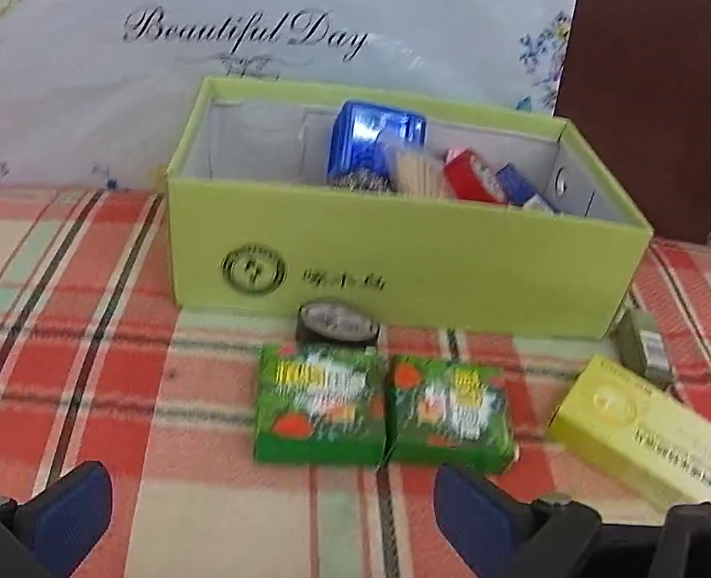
Q: Let me know whether point (70, 125) is farther from the camera than 30 inches. (Y/N)
A: N
Q: Camera-to-point (185, 442) range, in inches? A rough figure will do.
A: 11 inches
Q: depth from camera for point (52, 346)
In inches, please. A rough figure will do.
A: 12 inches
Q: Guess how far point (671, 173) is from the lens. In inches, please. A rough figure will do.
A: 20 inches
Q: Tell me the distance from the viewpoint to point (675, 188). In inches, please. A rough figure will do.
A: 20 inches
Q: How far off is point (362, 295) from whoever took this picture, in inches? A rough figure will do.
A: 14 inches
